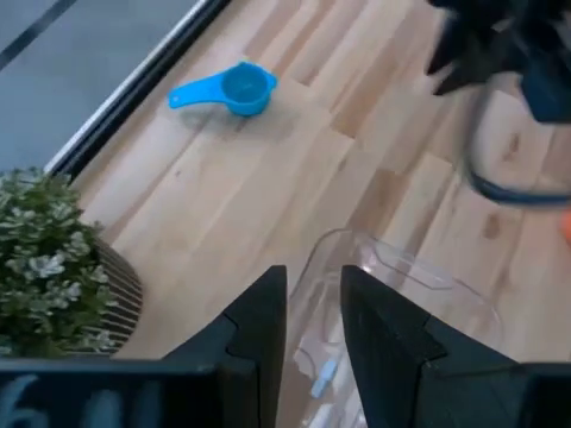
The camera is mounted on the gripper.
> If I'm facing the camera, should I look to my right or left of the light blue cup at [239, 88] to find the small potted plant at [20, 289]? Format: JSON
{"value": "right"}
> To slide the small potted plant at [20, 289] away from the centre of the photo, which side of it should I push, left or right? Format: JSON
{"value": "right"}
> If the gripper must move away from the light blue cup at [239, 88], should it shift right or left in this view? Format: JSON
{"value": "right"}
